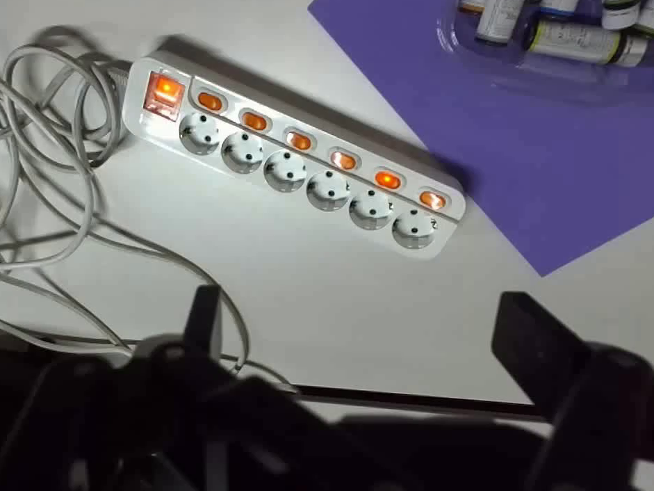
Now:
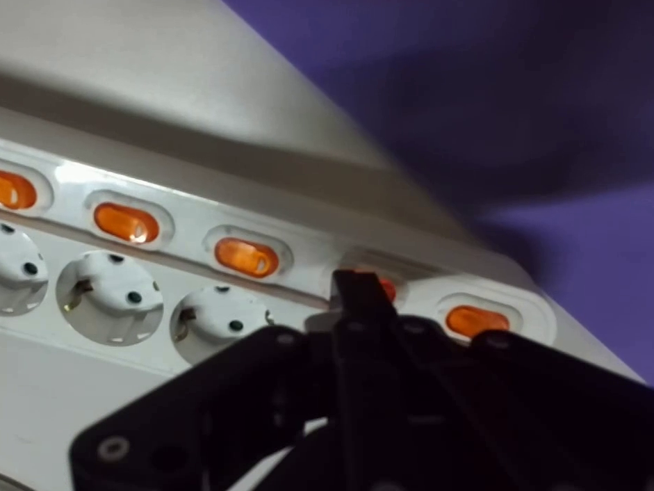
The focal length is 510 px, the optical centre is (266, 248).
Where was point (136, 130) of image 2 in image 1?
[302, 103]
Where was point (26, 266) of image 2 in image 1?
[247, 155]
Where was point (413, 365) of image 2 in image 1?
on the gripper
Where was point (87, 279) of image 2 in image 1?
[272, 164]
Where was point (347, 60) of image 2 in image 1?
[395, 85]
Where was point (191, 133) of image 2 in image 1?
[325, 107]
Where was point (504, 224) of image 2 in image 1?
[455, 163]
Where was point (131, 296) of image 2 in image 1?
[288, 174]
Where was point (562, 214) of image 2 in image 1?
[481, 162]
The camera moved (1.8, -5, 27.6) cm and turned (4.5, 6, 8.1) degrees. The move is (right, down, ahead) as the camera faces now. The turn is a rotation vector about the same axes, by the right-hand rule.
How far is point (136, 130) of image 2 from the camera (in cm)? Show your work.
Same point in image 1: (302, 103)
Lens distortion: small
Without the rotation = (302, 103) rotated by (-4.5, -6, -8.1) degrees = (231, 146)
Shift in x = 231 - 136 = 95 px
Pixels from centre = 231 - 266 = -35 px
Depth = (focal length × move right - pixels from centre × move ahead) / shift = (510 × 1.8 - (-35) × 27.6) / 95 = (918 - (-966)) / 95 = 1884 / 95 = 19.8 cm
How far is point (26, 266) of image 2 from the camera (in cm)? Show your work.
Same point in image 1: (247, 155)
Lens distortion: small
Without the rotation = (247, 155) rotated by (-4.5, -6, -8.1) degrees = (184, 202)
Shift in x = 184 - 26 = 158 px
Pixels from centre = 184 - 266 = -82 px
Depth = (focal length × move right - pixels from centre × move ahead) / shift = (510 × 1.8 - (-82) × 27.6) / 158 = (918 - (-2263.2)) / 158 = 3181.2 / 158 = 20.1 cm
